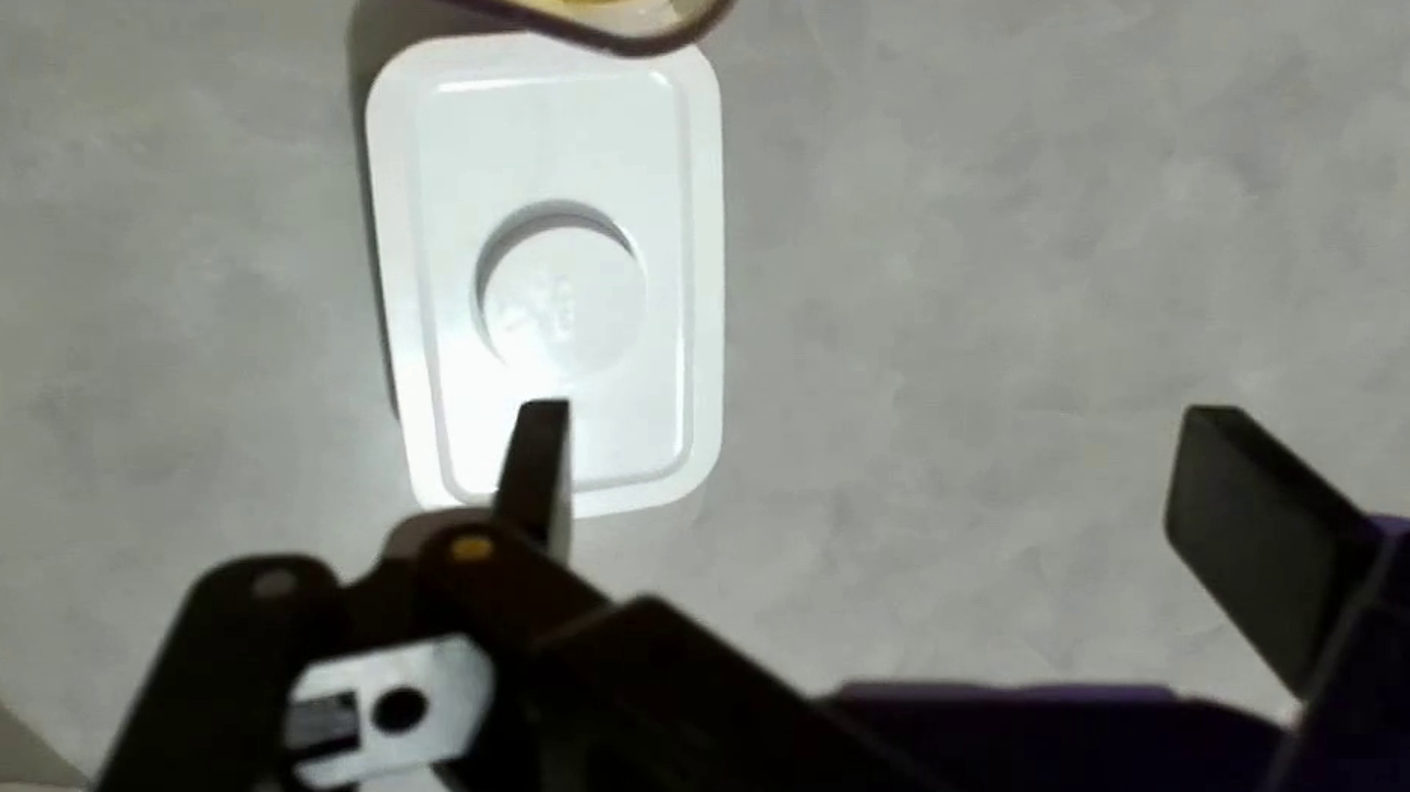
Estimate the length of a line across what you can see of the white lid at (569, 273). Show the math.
Real size ≈ 11.4 cm
Edges: (382, 278), (723, 270)
Apparent size = √((723 - 382)² + (278 - 270)²) = 341 px
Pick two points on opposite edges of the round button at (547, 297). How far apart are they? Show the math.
Real size ≈ 5.4 cm
Edges: (477, 297), (644, 297)
Apparent size = 644 - 477 = 167 px
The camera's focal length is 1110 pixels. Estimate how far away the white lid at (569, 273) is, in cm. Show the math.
Depth = focal length × real size / apparent size = 1110 × 11.4 / 341 = 37.1 cm
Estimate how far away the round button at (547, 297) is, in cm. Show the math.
Depth = focal length × real size / apparent size = 1110 × 5.4 / 167 = 35.9 cm
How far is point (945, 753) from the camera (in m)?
0.088
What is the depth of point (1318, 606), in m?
0.126
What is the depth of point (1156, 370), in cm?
45.9
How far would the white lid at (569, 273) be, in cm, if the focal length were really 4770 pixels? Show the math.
Depth = focal length × real size / apparent size = 4770 × 11.4 / 341 = 159.5 cm
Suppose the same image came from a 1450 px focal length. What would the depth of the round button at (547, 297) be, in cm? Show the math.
Depth = focal length × real size / apparent size = 1450 × 5.4 / 167 = 46.9 cm
